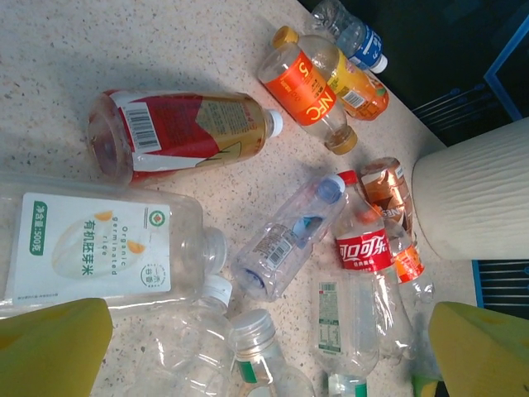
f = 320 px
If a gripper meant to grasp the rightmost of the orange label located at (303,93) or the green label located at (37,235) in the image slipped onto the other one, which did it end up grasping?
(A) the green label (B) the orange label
(A) the green label
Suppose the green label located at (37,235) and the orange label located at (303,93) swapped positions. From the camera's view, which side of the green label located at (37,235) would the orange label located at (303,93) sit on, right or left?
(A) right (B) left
(B) left
